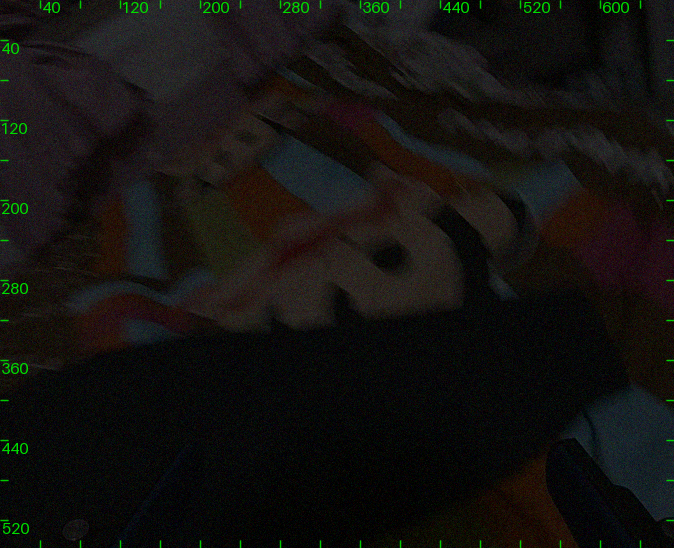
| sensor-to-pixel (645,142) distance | 38 cm |
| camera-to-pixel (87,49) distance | 78 cm |
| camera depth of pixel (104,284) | 46 cm |
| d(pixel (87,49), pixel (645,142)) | 116 cm |
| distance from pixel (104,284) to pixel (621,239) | 58 cm |
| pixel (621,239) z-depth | 30 cm |
